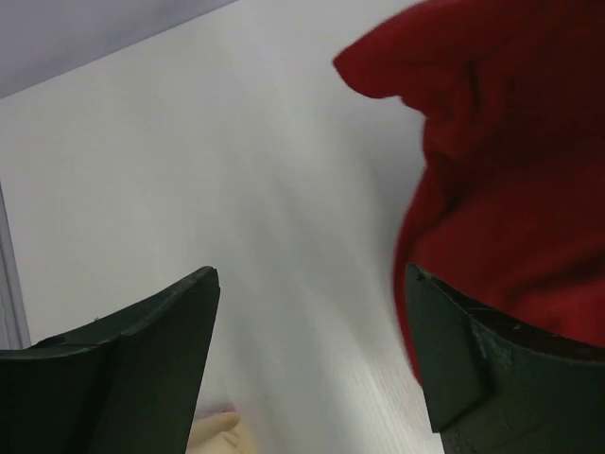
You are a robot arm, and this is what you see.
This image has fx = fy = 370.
1. Quick one: the point at (476,158) or the point at (311,194), which is farther out from the camera?
the point at (311,194)
2. depth from camera for the spot located at (510,179)
302 millimeters
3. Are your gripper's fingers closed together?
No, the two fingers are apart, with a clear gap between them.
4. Please report the distance between the lens and the point at (249,269).
359 millimeters
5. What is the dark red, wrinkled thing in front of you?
It is a piece of dark red fabric, possibly a garment.
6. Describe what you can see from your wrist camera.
Your two dark gripper fingers reach in from the bottom of the view over a plain, pale surface. A rumpled dark red cloth lies on the right, and a bit of cream-coloured material shows at the bottom left. The picture is dim and rather blurry.
